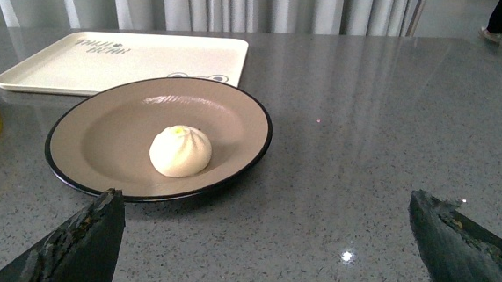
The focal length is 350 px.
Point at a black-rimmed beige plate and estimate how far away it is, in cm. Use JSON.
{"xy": [97, 145], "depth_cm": 36.6}
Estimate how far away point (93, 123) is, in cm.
38.3
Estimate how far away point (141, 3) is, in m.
0.774
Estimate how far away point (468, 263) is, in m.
0.078
